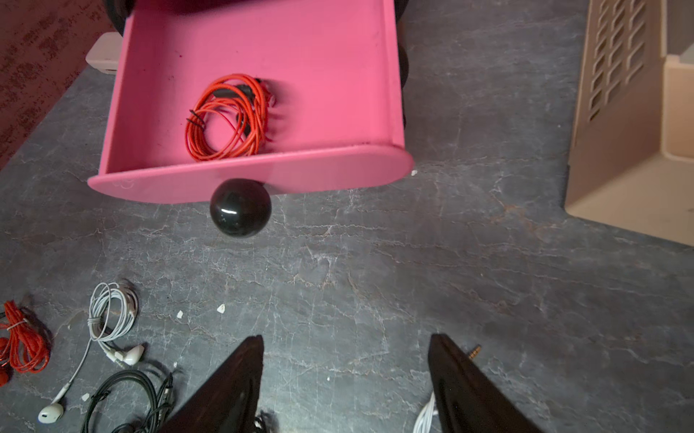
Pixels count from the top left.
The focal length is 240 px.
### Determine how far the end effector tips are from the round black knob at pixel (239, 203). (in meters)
Around 0.078 meters, I'd say.

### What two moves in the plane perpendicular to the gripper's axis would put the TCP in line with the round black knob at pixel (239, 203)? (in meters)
To line the gripper up with the round black knob at pixel (239, 203) in its own frame, it should move 0.051 meters to the left and 0.038 meters up.

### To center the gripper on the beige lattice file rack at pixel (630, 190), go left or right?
Right, I think.

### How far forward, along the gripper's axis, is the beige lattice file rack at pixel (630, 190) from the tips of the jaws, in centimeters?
About 9.2 centimeters.

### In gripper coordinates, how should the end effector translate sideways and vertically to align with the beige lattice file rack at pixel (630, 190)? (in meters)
Go 0.194 meters to the right and 0.026 meters up.

